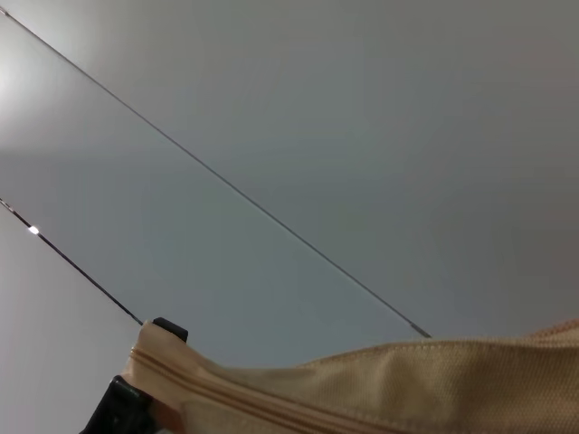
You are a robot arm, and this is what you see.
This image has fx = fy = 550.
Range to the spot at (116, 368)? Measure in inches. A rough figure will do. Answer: It's about 35 inches away.
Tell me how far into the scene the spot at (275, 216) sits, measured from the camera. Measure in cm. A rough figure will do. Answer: Roughly 64 centimetres.
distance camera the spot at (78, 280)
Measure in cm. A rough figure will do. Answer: About 98 centimetres.
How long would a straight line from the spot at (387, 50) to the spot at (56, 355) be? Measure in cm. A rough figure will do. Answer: About 72 centimetres.
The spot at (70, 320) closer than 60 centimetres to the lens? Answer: No.
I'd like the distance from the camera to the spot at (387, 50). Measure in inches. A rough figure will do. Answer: It's roughly 18 inches from the lens.
